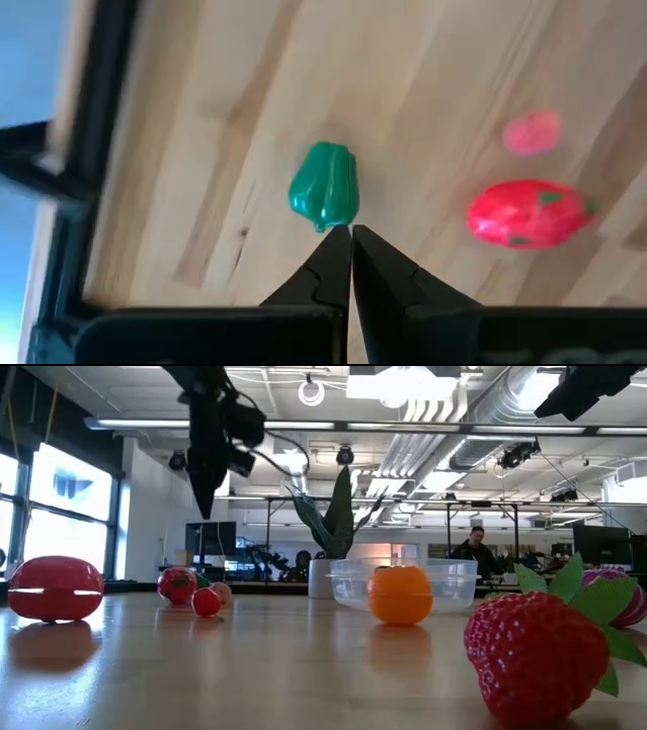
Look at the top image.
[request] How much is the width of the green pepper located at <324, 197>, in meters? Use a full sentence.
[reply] Width-wise, the green pepper located at <324, 197> comes in at 0.045 meters.
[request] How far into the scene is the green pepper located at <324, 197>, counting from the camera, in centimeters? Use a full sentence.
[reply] The distance between the lens and the green pepper located at <324, 197> is 20.5 centimeters.
